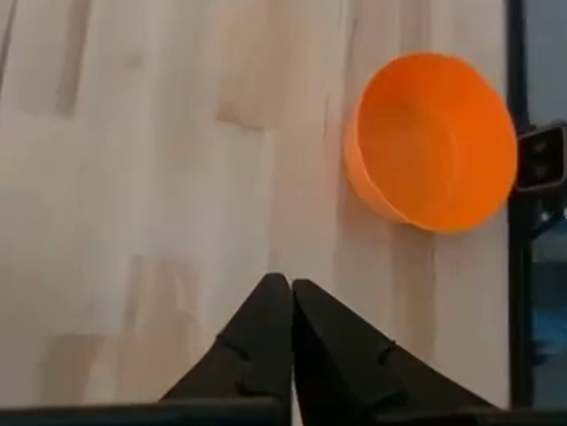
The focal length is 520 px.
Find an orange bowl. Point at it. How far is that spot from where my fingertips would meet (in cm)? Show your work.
Where the fingertips would meet: at (296, 299), depth: about 11.0 cm
Orange bowl: at (431, 153), depth: about 37.7 cm
Forward = object depth - fingertip depth = 37.7 - 11.0 = 26.7 cm
Right of the fingertips: about 12.2 cm
Down from the fingertips: about -5.9 cm
Distance = sqrt(forward^2 + right^2 + down^2) = sqrt(26.7^2 + 12.2^2 + (-5.9)^2) = 29.9 cm
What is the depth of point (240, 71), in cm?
35.2
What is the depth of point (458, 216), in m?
0.348
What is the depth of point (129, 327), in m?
0.308
